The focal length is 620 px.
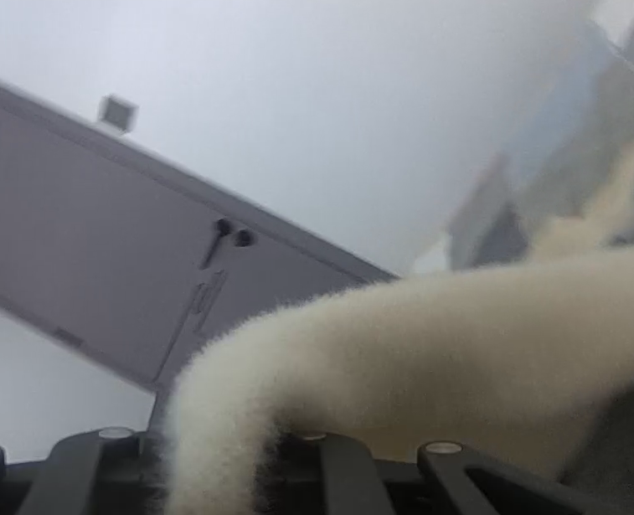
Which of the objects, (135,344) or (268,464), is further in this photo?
(135,344)

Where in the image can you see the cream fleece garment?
[444, 326]

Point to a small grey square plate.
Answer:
(117, 112)

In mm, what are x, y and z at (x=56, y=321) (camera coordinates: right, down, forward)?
(-928, 233, 2094)

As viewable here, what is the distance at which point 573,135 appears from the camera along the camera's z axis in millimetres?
723

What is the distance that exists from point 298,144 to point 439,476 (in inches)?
56.86

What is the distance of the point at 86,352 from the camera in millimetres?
2158

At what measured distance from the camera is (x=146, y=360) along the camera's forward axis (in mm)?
2105

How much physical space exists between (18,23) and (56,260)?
0.803 m

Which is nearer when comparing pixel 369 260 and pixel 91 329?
pixel 369 260

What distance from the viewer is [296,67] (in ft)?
4.514

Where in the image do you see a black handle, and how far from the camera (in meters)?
(221, 234), 1.706 meters

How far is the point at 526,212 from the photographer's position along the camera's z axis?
30.31 inches

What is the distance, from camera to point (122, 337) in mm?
2060

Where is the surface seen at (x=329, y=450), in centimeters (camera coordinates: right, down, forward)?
(0.3, 3.0, 9.5)

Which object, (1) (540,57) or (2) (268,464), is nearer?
(2) (268,464)

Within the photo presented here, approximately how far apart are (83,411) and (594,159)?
6.201 feet

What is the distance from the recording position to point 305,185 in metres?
1.559

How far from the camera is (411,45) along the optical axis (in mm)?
1291

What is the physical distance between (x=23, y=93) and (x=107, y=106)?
268 millimetres
